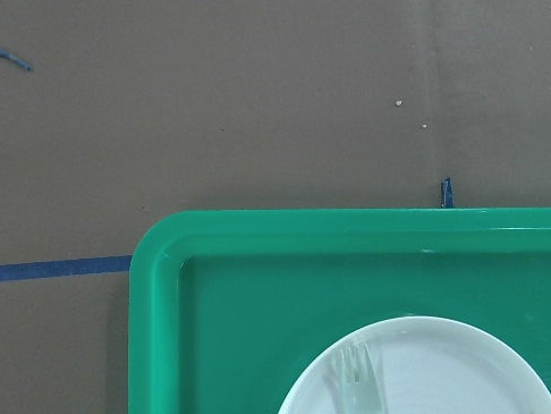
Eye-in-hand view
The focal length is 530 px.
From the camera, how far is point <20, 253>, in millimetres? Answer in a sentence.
That's 326 millimetres.
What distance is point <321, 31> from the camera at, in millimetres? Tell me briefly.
361 millimetres, roughly.
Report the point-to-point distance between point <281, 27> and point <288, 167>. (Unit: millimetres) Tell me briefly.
95 millimetres
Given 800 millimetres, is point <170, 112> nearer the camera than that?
Yes
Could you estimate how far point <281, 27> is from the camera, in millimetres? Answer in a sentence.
That's 359 millimetres.
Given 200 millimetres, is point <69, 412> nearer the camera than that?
No
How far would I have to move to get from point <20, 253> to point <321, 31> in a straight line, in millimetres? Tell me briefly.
Somewhere around 242 millimetres.
